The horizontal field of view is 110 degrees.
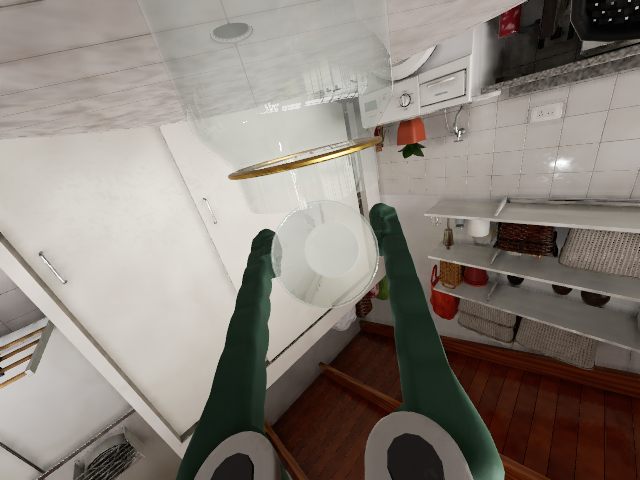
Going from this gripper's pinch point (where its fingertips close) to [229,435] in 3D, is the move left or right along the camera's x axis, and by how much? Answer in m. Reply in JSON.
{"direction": "left", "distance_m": 0.025}

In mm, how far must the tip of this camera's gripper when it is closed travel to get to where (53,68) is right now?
306

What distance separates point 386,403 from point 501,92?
8.436 ft

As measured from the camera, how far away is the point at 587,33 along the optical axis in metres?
0.450

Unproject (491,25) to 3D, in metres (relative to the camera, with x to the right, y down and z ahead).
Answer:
(0.788, -0.986, 1.043)

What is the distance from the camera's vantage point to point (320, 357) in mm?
3054

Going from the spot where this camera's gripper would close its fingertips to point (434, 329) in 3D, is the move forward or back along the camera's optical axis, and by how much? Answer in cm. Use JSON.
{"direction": "back", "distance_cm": 10.7}

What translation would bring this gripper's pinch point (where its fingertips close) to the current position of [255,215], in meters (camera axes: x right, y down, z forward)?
(-0.410, -0.149, 1.259)

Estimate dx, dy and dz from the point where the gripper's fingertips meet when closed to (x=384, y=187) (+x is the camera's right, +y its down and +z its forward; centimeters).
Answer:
(62.5, -50.5, 203.6)

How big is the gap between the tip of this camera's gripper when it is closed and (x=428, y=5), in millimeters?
337

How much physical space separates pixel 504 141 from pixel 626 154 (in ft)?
1.681

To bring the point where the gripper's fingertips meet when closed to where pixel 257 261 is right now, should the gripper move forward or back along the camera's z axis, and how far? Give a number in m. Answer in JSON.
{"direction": "back", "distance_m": 0.036}

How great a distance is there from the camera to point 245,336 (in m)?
0.083

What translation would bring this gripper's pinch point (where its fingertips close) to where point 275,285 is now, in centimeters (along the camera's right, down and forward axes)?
(-32.1, 33.1, 144.6)

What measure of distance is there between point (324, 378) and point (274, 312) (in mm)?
1896

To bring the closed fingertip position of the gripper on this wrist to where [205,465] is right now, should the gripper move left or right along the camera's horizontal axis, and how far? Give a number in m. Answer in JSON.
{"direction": "left", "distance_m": 0.027}

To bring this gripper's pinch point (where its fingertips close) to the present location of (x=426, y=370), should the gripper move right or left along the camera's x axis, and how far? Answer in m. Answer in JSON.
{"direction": "right", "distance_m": 0.023}

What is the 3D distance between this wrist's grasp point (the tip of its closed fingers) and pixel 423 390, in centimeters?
12.9

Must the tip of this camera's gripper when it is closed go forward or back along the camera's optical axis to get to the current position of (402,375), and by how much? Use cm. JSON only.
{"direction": "back", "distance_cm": 11.5}

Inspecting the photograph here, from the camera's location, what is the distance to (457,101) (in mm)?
1043
